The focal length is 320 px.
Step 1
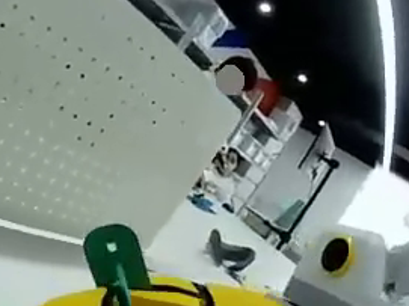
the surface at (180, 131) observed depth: 0.56 m
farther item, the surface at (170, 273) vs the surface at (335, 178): the surface at (335, 178)
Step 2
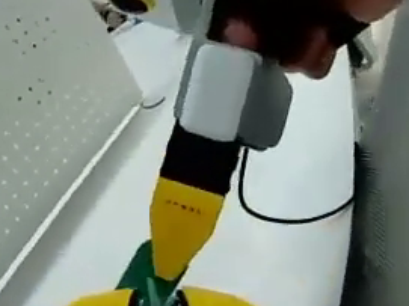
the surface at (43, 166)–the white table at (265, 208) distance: 0.34 m
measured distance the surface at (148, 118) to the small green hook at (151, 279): 0.49 m
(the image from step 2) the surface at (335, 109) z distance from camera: 0.40 m
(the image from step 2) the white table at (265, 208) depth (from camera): 0.33 m
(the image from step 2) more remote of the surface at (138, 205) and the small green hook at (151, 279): the surface at (138, 205)
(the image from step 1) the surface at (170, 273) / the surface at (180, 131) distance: 0.33 m
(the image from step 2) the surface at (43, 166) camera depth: 0.45 m
